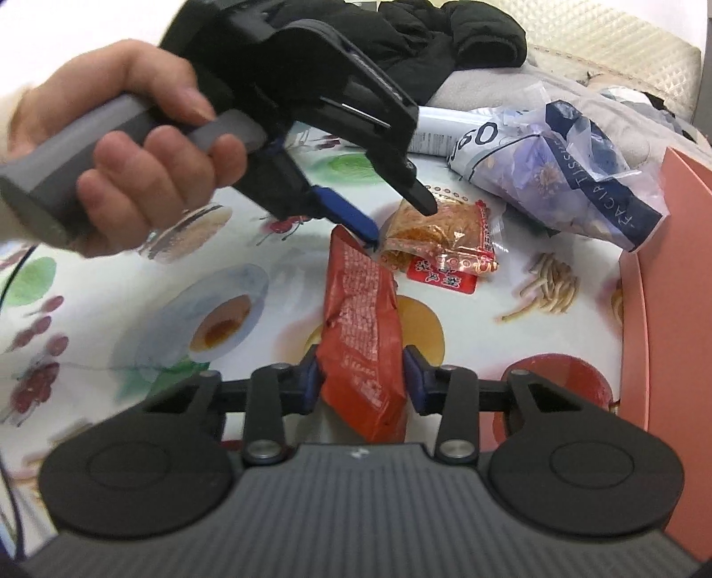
the surface at (288, 174) observed depth (centimetres):
19
closer one (the surface at (602, 128), the surface at (274, 432)):
surface at (274, 432)
the surface at (207, 130) z-depth (centimetres):
12
distance from the surface at (207, 130) to the surface at (528, 241) (centimetres):
25
the surface at (242, 353) or the surface at (528, 241) farther away:
surface at (528, 241)
estimated depth of the surface at (293, 378) (centimetres):
10
line length the surface at (602, 128) to the surface at (288, 174) (centimetres):
51
